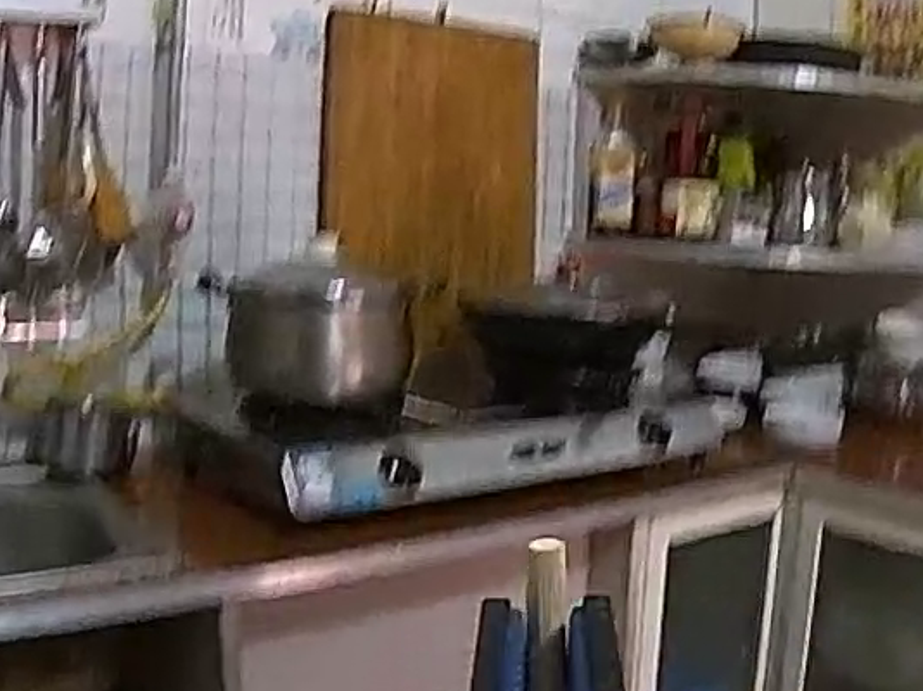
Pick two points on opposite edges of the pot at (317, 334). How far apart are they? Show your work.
True size ≈ 24.1 cm
Edges: (226, 358), (408, 302)
Size in the image = √((408 − 226)² + (358 − 302)²) = 190 px
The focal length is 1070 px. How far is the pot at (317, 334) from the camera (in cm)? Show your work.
Depth = focal length × true size ÷ size in the image = 1070 × 24.1 ÷ 190 = 135.7 cm
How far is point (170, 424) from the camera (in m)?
1.454
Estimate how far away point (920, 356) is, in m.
1.941
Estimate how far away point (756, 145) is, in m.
2.083
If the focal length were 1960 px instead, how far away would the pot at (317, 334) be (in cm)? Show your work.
Depth = focal length × true size ÷ size in the image = 1960 × 24.1 ÷ 190 = 248.6 cm
